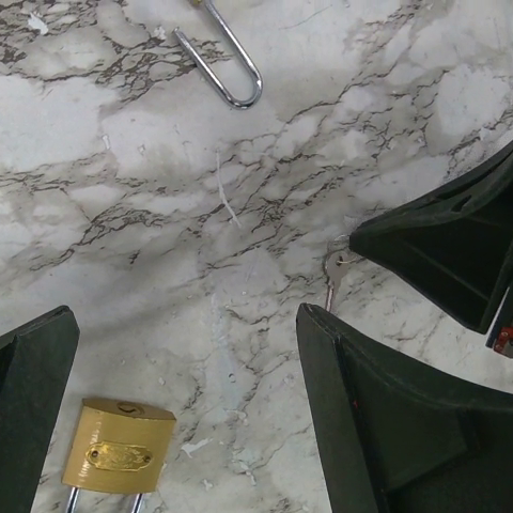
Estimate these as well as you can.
If you flipped this picture across its horizontal axis, on which side of the small silver key seen at column 336, row 264 would the brass padlock be: right or left? left
Were the wrist camera rolled upside down about its lens axis, would the brass padlock show up to the right or left of the small silver key seen at column 336, row 264? right
